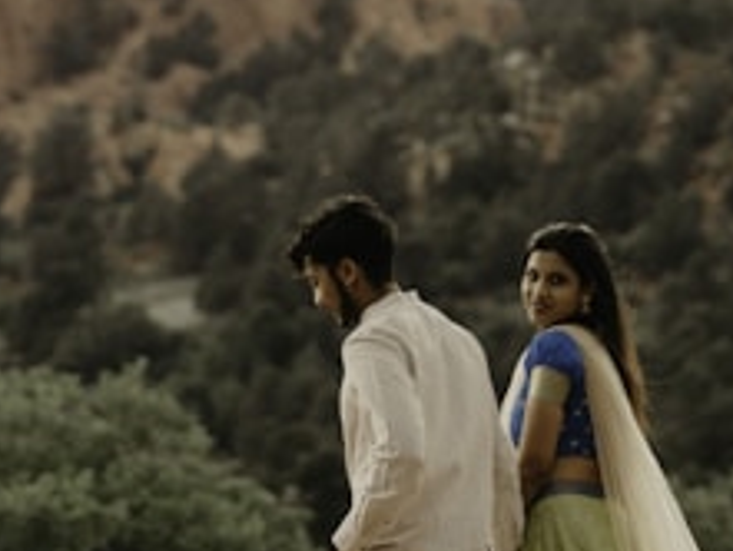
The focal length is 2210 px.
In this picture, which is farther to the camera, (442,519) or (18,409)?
(18,409)

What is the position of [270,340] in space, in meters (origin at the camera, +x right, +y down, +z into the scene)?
(-2.35, 1.59, 54.58)

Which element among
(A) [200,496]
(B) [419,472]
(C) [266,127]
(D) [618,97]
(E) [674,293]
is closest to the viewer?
(B) [419,472]

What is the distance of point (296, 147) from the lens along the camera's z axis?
74.2m

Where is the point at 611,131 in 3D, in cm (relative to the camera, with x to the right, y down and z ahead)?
(713, -420, 6411)

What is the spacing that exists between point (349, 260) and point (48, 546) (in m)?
15.5

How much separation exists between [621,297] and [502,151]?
2340 inches

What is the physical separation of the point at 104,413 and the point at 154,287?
38245 mm

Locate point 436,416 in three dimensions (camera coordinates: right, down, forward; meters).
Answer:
(0.17, 0.35, 5.55)

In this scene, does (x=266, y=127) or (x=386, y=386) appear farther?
(x=266, y=127)

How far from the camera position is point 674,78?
225 ft

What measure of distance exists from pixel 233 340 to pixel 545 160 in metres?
14.2

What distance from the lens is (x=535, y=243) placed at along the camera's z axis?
6084 mm

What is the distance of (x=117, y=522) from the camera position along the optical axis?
74.2 ft

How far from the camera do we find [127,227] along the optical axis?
236ft

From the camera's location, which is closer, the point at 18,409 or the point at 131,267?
the point at 18,409

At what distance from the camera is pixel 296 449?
42.8m

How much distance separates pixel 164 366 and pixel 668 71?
21.2 m

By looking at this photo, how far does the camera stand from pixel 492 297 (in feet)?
193

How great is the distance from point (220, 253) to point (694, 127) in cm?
1431

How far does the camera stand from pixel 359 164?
67.9m

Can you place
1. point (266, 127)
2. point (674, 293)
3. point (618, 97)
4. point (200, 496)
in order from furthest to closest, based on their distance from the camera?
1. point (266, 127)
2. point (618, 97)
3. point (674, 293)
4. point (200, 496)

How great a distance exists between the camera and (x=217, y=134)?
7903cm
